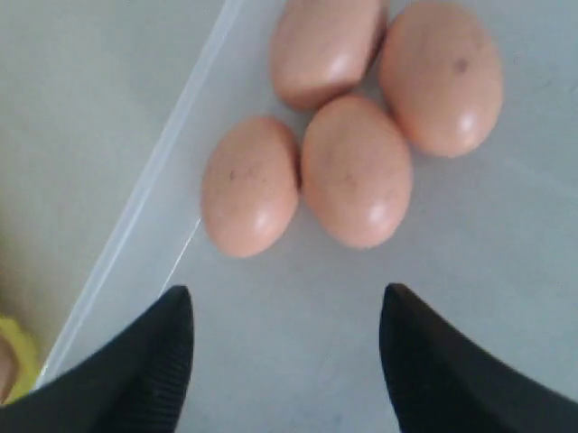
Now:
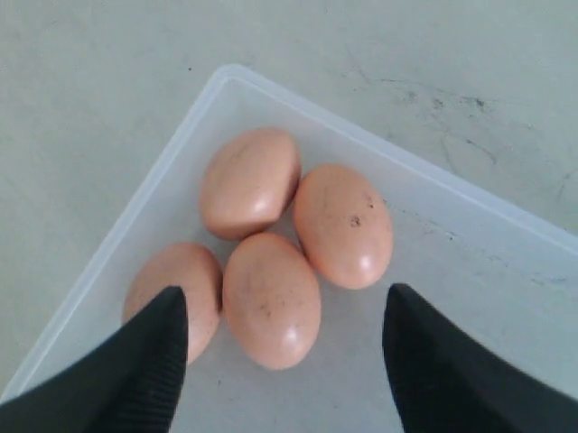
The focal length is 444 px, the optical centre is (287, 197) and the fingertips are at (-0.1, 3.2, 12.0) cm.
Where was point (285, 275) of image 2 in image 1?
[369, 145]
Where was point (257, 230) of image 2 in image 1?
[338, 93]
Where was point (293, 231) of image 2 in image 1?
[379, 90]
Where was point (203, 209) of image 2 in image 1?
[275, 75]
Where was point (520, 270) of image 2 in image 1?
out of view
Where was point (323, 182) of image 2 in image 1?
[418, 23]
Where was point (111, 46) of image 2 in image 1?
out of view
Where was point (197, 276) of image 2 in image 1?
[273, 152]
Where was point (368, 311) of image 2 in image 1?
[464, 183]
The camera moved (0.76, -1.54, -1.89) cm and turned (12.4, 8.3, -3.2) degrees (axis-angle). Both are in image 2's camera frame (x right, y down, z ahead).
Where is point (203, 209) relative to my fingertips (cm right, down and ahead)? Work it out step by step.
Match in image 1: (275, 75)
Lens distortion: small
With the camera's turn undone = (275, 75) rotated by (-12.4, -8.3, 3.2) degrees = (215, 171)
Shift in y = 171 - 209 = -38 px
Pixels from centre = 171 - 197 = -26 px
Depth = (focal length * move down - pixels from centre * move ahead) / shift = (444 * (-1.54) - (-26) * (-1.89)) / (-38) = (-683.76 - 49.14) / (-38) = -732.9 / (-38) = 19.3 cm
Right of the camera = (x - centre x) * depth / focal length = (203 - 287) * 19.3 / 444 = -3.7 cm
Down from the camera = (y - centre y) * depth / focal length = (209 - 197) * 19.3 / 444 = 0.5 cm
Offset = (right, down, depth) - fingertips = (-3.7, 0.5, 19.3) - (-0.1, 3.2, 12.0) = (-3.6, -2.7, 7.3) cm
Would closing now pinch that exact spot? no
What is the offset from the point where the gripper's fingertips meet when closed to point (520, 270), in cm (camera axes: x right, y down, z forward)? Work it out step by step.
Match in image 1: out of view, so can't triangulate
Depth: about 22.0 cm
Right of the camera = (x - centre x) * depth / focal length = (520 - 287) * 22.0 / 444 = 11.5 cm
Down from the camera = (y - centre y) * depth / focal length = (270 - 197) * 22.0 / 444 = 3.6 cm
Offset = (right, down, depth) - fingertips = (11.5, 3.6, 22.0) - (-0.1, 3.2, 12.0) = (11.6, 0.4, 10.0) cm
Would closing now pinch that exact spot? no
